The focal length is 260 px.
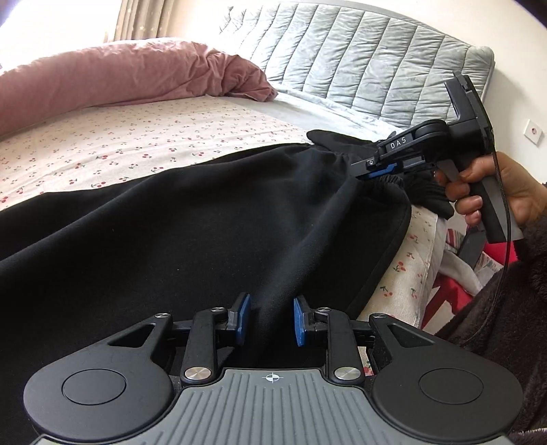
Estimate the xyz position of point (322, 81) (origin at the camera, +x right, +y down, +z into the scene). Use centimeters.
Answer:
(22.7, -73.5, 103.7)

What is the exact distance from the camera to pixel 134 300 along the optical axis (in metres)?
0.14

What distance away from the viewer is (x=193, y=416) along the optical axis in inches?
1.73

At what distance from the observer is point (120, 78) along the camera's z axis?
1.563 ft

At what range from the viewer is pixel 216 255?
0.587 ft

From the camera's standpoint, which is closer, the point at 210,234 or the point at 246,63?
the point at 210,234

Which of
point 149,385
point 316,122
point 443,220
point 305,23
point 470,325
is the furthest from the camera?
point 305,23

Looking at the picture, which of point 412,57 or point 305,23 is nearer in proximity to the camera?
point 412,57

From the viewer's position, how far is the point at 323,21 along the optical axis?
0.94m

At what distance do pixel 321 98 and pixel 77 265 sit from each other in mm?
1185

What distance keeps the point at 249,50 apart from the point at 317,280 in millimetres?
1549

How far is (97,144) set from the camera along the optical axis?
1.005ft

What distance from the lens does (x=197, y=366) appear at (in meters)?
0.06

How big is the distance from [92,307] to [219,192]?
0.15m

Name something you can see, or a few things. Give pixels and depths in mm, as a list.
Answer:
- grey quilted headboard (359, 65): 917 mm
- cherry-print sheet (144, 144): 334 mm
- black pants (178, 233): 184 mm

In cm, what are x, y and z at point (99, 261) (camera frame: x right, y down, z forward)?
(-11.5, 1.6, 13.9)

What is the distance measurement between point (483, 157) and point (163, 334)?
287mm

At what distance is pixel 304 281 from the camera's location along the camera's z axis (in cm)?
16.1
